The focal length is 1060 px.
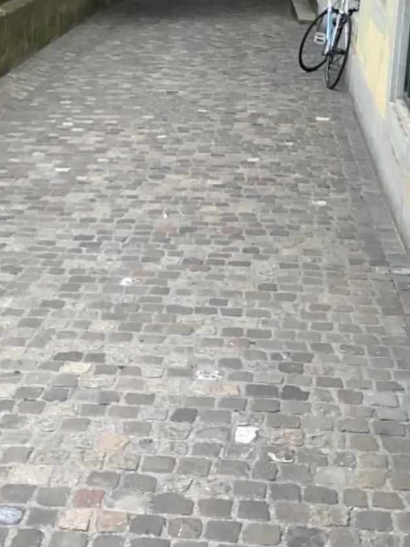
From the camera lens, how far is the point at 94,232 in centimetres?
497

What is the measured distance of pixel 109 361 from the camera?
3.68 m

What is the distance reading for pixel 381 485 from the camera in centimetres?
293

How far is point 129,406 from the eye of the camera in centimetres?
337

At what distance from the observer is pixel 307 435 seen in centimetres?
319

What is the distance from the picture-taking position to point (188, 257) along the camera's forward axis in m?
4.69

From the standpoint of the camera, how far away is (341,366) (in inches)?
144
